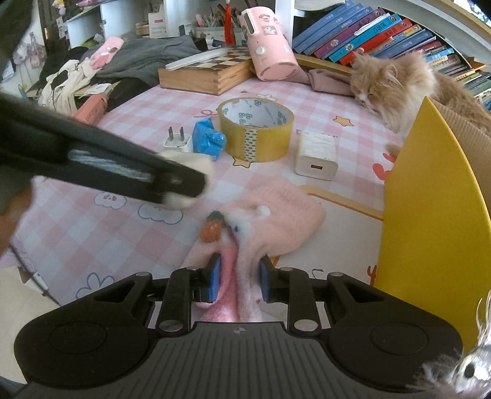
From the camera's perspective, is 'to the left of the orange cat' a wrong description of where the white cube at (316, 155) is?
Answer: no
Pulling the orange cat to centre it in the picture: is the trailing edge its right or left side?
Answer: right
